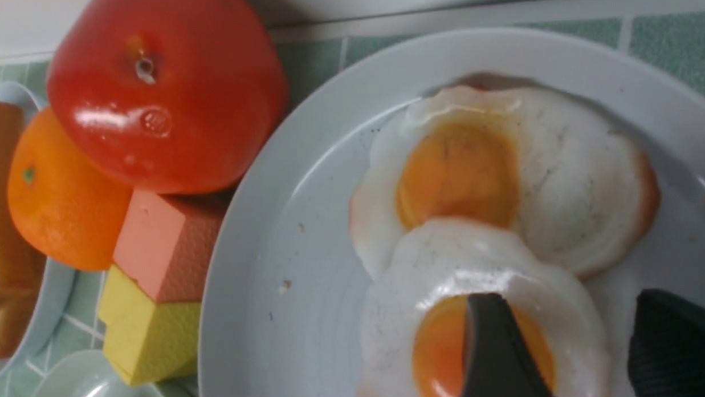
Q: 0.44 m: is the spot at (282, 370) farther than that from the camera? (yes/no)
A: no
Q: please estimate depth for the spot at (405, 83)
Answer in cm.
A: Maybe 16.8 cm.
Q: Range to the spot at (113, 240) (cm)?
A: I'd say 21.9 cm.
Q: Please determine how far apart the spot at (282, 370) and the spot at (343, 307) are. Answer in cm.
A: 3.8 cm
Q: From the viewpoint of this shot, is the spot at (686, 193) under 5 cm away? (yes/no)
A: no
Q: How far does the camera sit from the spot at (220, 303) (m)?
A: Its depth is about 0.202 m.
